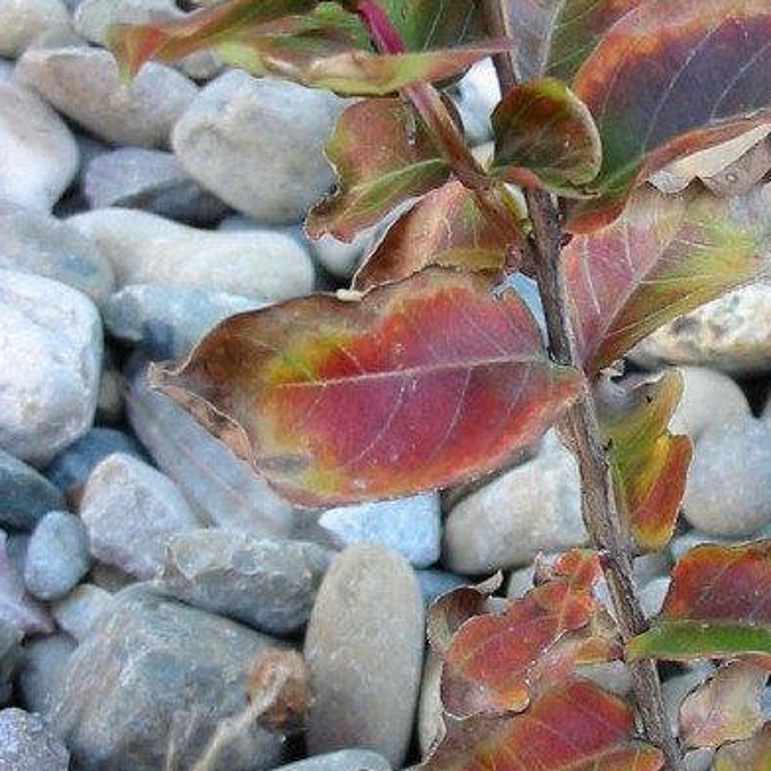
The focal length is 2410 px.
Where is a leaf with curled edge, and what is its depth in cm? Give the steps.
Pixel: (376, 386)
Endpoints: (168, 394), (577, 374)
Span in pixels = sqrt((577 - 168)^2 + (394 - 374)^2) = 409 px
Real span: about 5.9 cm
Depth = focal length * real span / span in pixels = 2410 * 5.9 / 409 = 34.8 cm
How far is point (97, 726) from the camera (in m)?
0.534
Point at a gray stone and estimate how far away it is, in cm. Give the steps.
Pixel: (197, 256)
Endpoints: (69, 225), (311, 278)
Span in pixels = sqrt((311 - 69)^2 + (278 - 225)^2) = 248 px
Real span: about 7.2 cm
Depth = focal length * real span / span in pixels = 2410 * 7.2 / 248 = 70.0 cm
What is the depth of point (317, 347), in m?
0.350
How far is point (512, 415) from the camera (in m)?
0.352
